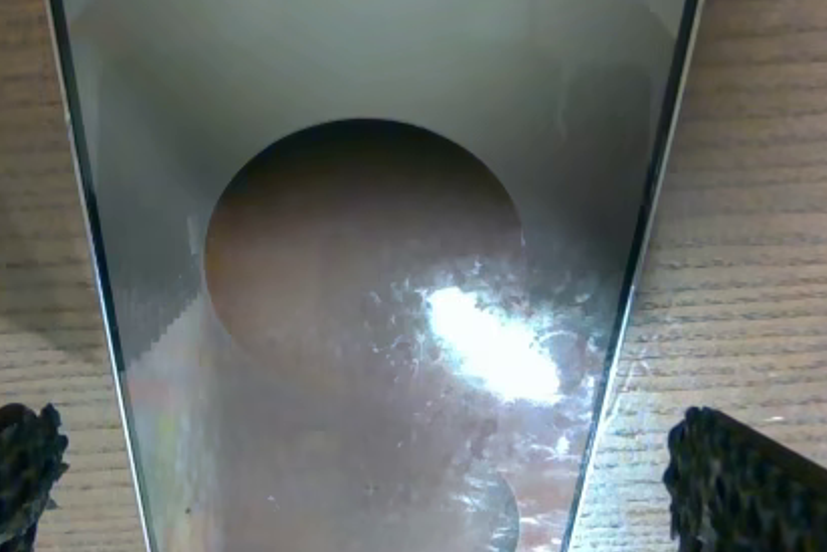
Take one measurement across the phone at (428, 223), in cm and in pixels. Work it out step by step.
Physical span ≈ 7.9 cm
Opposite edges: (87, 217), (649, 227)
Span in the image = √((649 − 87)² + (227 − 217)²) = 562 px
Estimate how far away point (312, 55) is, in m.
0.082
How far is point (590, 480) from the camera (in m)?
0.123
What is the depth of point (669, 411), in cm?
11.7
